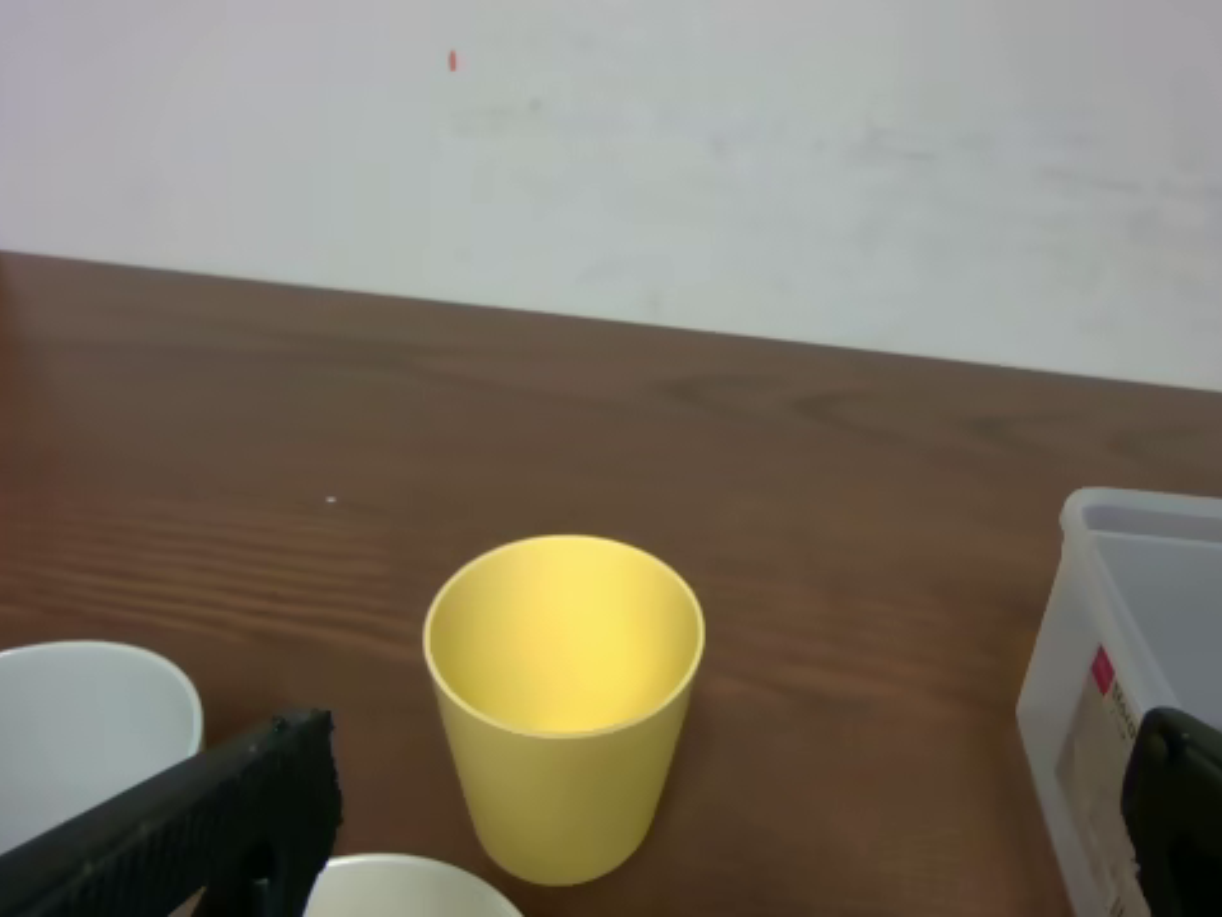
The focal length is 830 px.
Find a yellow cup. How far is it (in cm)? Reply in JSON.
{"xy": [561, 701], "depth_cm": 27.8}
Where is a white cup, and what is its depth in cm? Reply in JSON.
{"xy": [29, 750], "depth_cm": 20.2}
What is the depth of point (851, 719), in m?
0.315
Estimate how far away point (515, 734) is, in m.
0.194
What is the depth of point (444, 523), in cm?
38.9
